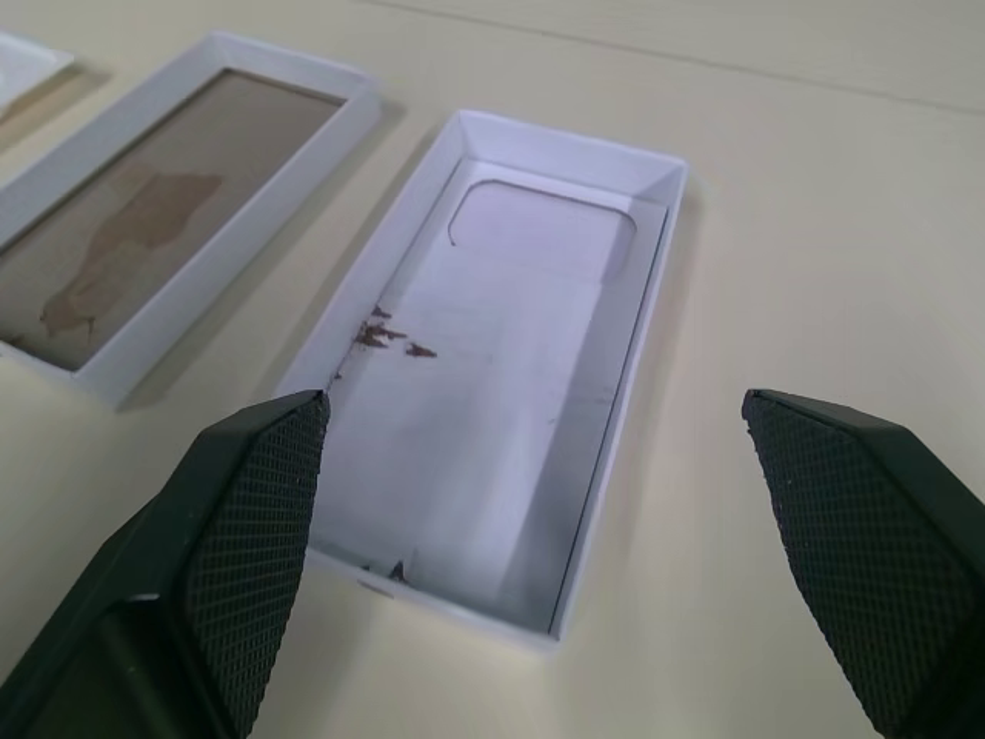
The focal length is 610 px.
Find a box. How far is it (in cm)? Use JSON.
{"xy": [168, 247], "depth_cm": 22.7}
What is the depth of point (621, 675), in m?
0.140
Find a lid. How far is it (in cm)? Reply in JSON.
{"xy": [493, 371], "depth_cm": 20.1}
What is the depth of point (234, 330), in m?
0.206
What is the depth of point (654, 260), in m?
0.221
